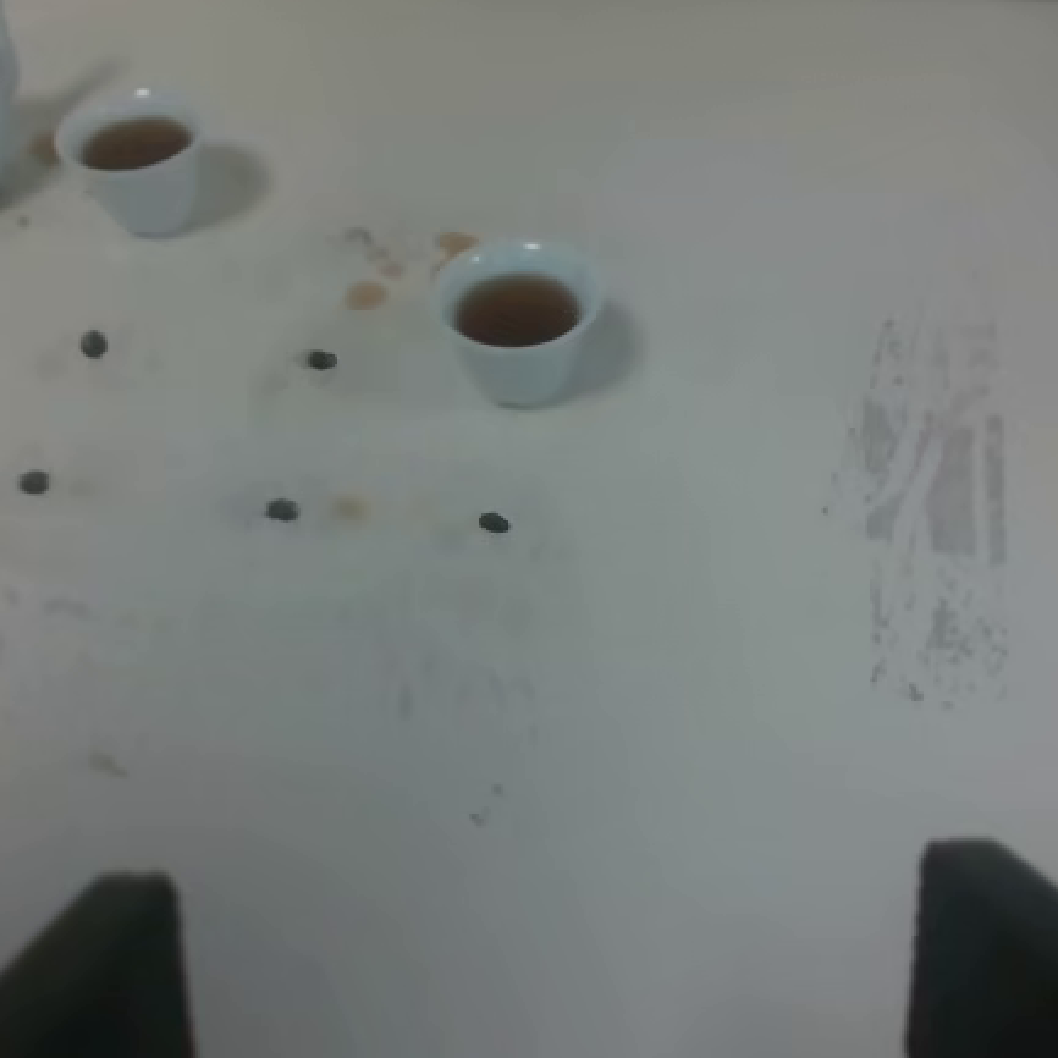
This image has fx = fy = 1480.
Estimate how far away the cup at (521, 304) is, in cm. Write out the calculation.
Real size ≈ 5.6 cm
Edges: (487, 242), (566, 383)
Size in the image = sqrt((566 - 487)^2 + (383 - 242)^2) = 162 px
Depth = focal length * real size / size in the image = 1480 * 5.6 / 162 = 51.2 cm
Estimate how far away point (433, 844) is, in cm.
41.4
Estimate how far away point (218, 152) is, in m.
0.65
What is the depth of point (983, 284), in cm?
55.5
